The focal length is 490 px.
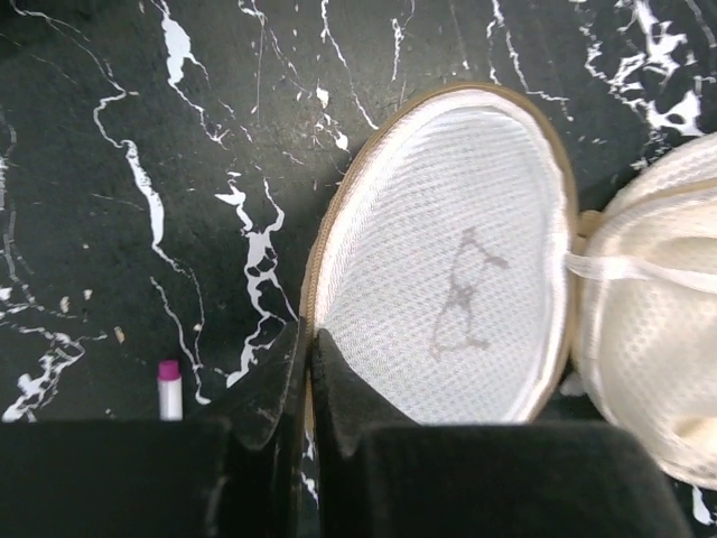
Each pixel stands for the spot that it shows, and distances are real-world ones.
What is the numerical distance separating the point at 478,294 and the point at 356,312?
57mm

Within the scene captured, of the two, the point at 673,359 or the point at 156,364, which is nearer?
the point at 673,359

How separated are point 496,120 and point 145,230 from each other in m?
0.157

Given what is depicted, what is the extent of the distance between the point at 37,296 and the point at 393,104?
189mm

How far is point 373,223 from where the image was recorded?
0.163 meters

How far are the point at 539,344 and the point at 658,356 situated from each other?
0.043 meters

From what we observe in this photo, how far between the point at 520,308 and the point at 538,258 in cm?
2.3

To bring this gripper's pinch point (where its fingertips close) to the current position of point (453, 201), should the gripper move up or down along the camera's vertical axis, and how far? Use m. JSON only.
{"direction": "up", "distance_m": 0.045}

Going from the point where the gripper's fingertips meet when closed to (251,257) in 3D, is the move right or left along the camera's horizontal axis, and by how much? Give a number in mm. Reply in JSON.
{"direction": "left", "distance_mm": 35}

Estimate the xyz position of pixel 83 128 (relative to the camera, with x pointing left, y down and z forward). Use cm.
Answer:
(12.3, -6.3, 20.6)

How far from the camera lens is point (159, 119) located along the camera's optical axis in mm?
211

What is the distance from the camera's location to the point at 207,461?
0.132ft

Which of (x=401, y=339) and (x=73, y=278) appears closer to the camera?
(x=401, y=339)

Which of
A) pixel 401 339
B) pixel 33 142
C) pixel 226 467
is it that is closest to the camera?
pixel 226 467

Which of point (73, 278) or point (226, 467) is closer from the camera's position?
point (226, 467)

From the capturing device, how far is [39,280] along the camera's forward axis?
211 millimetres

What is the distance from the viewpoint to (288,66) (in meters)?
0.218

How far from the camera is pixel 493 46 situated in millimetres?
234

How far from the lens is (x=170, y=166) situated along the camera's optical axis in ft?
0.705

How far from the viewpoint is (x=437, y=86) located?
0.232 metres

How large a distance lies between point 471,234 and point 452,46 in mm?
99

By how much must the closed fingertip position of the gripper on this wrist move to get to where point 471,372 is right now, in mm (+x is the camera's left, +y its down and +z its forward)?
(-61, 22, 52)

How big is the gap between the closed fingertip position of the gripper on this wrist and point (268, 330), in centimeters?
9.0

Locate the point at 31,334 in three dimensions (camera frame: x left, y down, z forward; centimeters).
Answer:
(15.4, 3.1, 21.3)

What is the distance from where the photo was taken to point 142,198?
214 millimetres

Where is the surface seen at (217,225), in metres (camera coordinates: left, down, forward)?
(0.066, -0.020, 0.222)

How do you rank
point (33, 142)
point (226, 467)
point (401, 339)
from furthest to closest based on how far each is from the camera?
point (33, 142) > point (401, 339) > point (226, 467)
